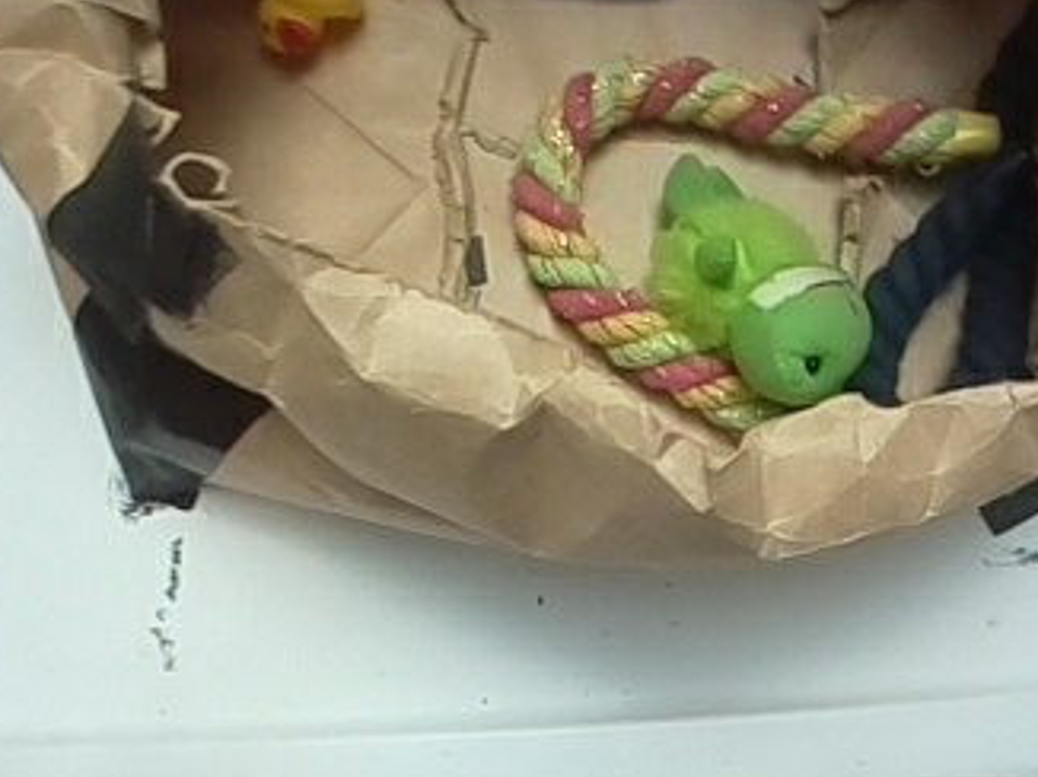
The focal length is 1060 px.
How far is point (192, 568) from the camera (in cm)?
28.5
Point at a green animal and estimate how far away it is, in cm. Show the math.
Pixel: (737, 272)
Edges: (662, 217), (855, 368)
Size in the image = √((855 − 662)² + (368 − 217)²) = 245 px
Physical size ≈ 6.8 cm
Depth = focal length × physical size / size in the image = 1060 × 6.8 / 245 = 29.4 cm
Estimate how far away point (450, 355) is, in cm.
18.7
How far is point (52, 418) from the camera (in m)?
0.287
